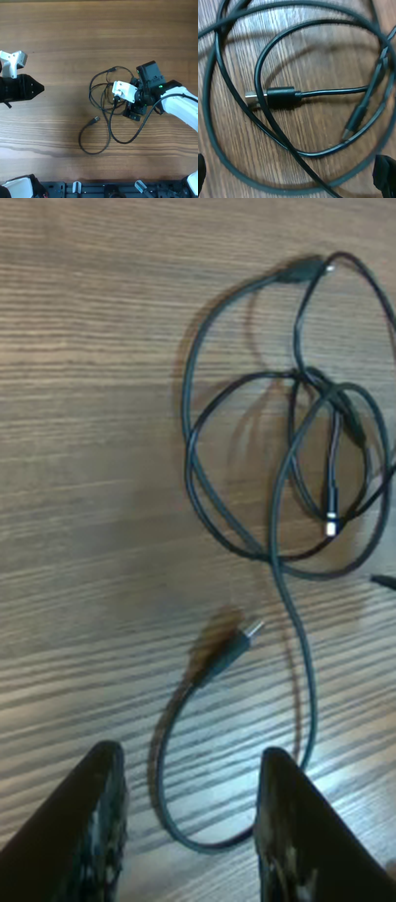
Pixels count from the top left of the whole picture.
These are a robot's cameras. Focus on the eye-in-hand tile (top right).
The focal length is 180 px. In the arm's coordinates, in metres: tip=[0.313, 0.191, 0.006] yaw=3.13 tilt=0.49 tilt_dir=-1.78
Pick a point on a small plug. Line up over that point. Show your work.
Small plug: at (280, 99)
Spot straight below the gripper: (289, 156)
Offset right in the image ≈ -0.006 m
Offset up in the image ≈ 0.035 m
Image right, in the arm's axes = (cos(yaw), sin(yaw)) = (cos(3.13), sin(3.13)) = (-1.000, 0.012)
Image up, in the arm's axes = (-sin(yaw), cos(yaw)) = (-0.012, -1.000)
Move = offset right × image right + offset up × image up = -0.006 × (-1.000, 0.012) + 0.035 × (-0.012, -1.000) = (0.006, -0.035) m
Target = tip + move = (0.313, 0.191) + (0.006, -0.035) = (0.319, 0.156) m
Length of the move = √(0.006² + (-0.035)²) = 0.036 m
Lined up already (within 0.02 m)? 0.036 ≥ 0.02, so no
